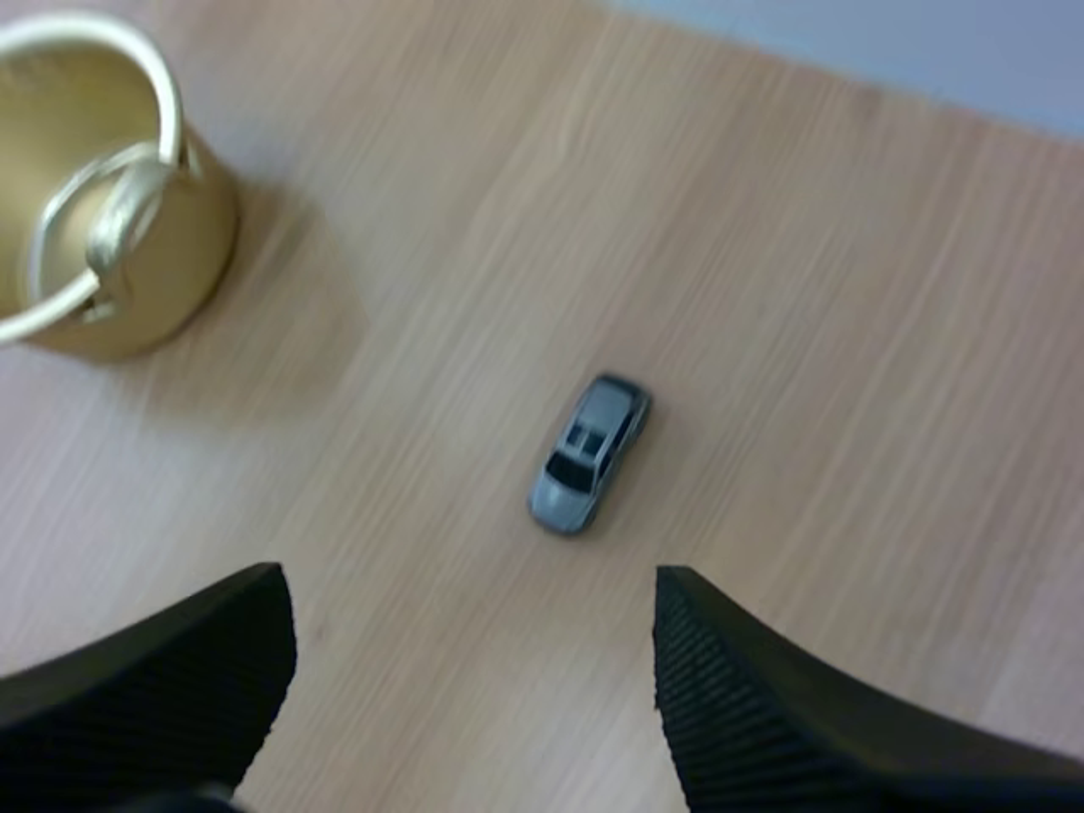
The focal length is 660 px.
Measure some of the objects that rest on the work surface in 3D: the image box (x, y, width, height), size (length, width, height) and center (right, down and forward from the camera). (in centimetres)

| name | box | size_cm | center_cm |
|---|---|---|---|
| gray toy car | [528, 374, 124, 161] | [6.3, 2.5, 2.1] | [1.9, 2.0, 25.8] |

